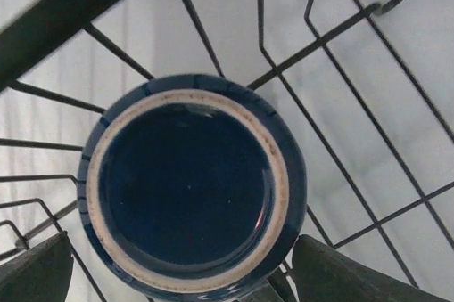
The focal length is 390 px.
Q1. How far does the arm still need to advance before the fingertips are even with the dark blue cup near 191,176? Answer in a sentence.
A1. Moving straight along its axis, the tool tip reaches the level of the dark blue cup near 191,176 after 0.3 inches.

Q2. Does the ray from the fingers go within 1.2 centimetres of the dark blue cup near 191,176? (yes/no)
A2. no

